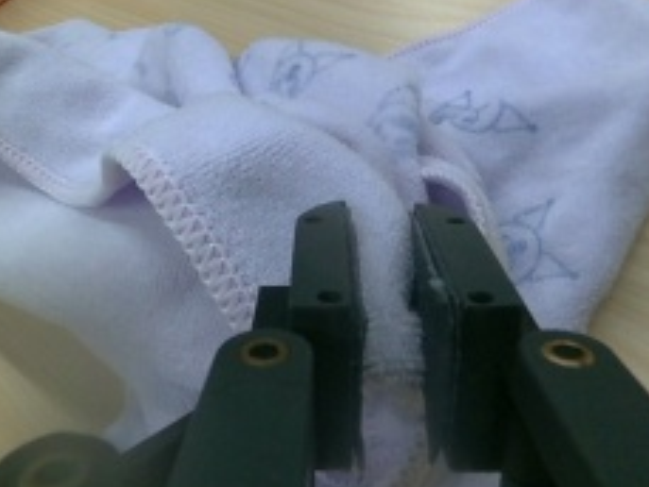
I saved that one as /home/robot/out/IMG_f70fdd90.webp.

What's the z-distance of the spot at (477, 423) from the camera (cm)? about 8.0cm
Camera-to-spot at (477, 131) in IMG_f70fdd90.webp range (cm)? about 20.5cm
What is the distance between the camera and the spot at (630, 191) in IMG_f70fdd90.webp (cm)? about 17.9cm
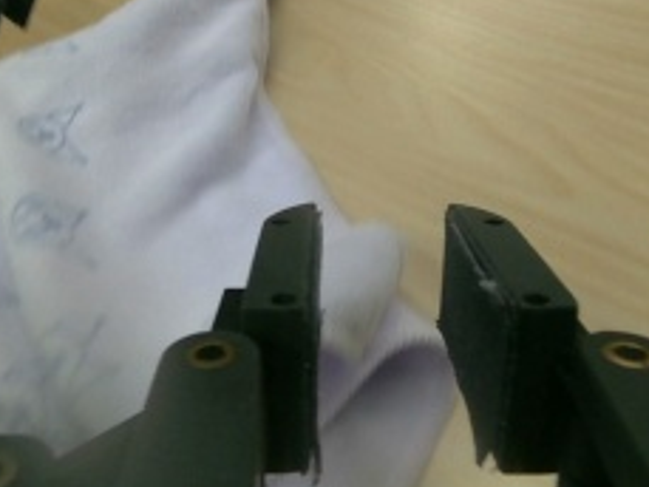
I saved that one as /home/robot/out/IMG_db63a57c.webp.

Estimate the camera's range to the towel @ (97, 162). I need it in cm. about 22.1cm
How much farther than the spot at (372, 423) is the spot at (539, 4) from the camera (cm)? about 11.0cm
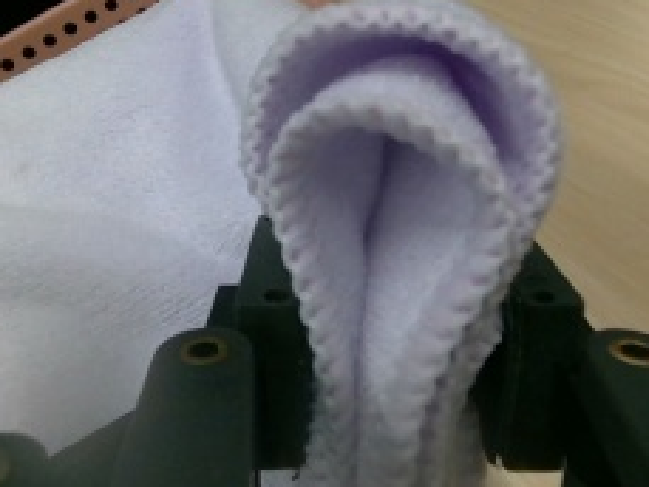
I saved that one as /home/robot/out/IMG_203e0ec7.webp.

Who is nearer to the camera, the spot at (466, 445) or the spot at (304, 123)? the spot at (304, 123)
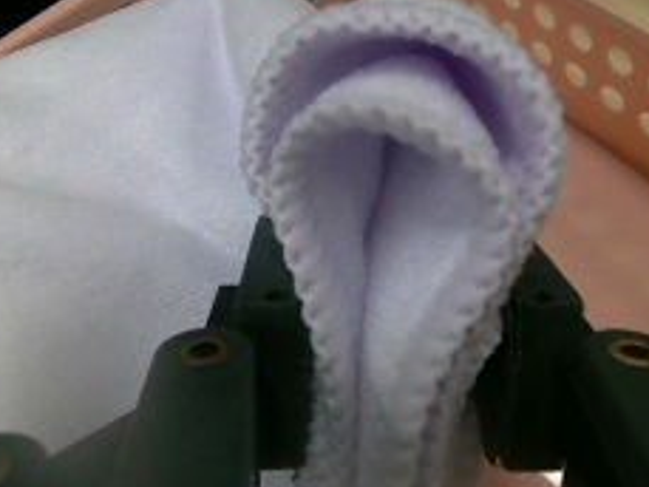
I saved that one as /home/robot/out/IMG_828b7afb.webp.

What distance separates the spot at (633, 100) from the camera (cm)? about 18.6cm
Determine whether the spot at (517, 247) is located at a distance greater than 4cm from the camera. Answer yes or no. yes
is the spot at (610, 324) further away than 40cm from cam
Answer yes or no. no
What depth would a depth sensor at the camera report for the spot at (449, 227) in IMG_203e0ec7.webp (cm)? about 7.3cm
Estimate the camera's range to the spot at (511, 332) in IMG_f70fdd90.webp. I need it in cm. about 7.8cm
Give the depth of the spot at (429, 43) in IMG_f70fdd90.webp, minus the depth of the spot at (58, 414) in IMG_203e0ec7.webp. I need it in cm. 13.1cm
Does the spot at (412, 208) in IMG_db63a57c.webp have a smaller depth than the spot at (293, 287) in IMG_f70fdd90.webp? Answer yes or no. no
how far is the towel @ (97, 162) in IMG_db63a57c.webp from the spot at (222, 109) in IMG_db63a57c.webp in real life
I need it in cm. about 5.2cm
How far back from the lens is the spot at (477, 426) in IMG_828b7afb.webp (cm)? about 8.6cm
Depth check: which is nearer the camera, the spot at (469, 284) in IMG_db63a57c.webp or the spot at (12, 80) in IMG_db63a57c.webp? the spot at (469, 284) in IMG_db63a57c.webp
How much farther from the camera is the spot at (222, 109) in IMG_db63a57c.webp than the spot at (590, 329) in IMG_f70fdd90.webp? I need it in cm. 6.7cm
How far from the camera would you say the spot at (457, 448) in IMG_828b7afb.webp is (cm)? about 8.5cm
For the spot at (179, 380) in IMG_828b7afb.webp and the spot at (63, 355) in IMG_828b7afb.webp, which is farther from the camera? the spot at (63, 355) in IMG_828b7afb.webp
